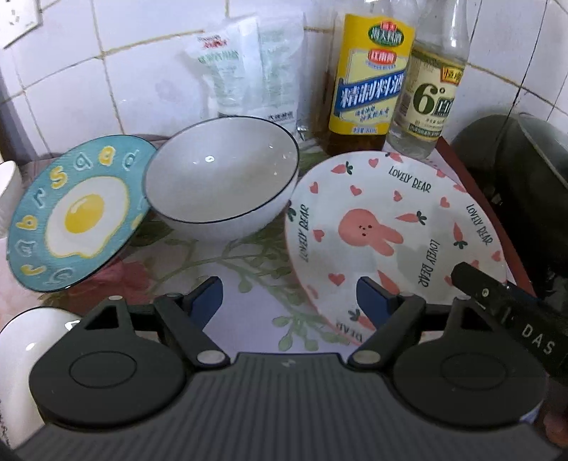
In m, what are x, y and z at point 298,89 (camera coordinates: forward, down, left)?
(0.252, -0.134, -0.012)

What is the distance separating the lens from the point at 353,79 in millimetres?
218

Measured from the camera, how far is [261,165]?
218 millimetres

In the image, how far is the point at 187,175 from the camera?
212mm

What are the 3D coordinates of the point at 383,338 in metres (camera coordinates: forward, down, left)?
(0.067, 0.035, -0.028)

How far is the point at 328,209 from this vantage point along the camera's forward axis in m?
0.227

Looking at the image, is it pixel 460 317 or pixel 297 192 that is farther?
pixel 297 192

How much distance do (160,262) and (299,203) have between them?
0.407ft

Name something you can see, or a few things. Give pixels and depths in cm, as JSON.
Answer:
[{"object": "white pouch", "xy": [252, 67], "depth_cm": 22.4}, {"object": "blue fried-egg plate", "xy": [75, 213], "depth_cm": 21.4}, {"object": "floral cloth", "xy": [249, 270], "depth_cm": 20.0}, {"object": "white bowl", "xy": [220, 177], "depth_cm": 22.4}]

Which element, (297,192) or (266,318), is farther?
(297,192)

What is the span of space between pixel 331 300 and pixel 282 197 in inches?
3.02

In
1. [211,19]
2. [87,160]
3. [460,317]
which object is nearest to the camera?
[460,317]

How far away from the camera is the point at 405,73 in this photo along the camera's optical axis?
0.221 metres

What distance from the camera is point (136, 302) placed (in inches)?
6.87

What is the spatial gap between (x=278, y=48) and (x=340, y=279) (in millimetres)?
219

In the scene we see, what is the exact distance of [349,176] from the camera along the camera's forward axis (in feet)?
0.806

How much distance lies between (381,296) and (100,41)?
0.348 m

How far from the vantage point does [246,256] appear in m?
0.207
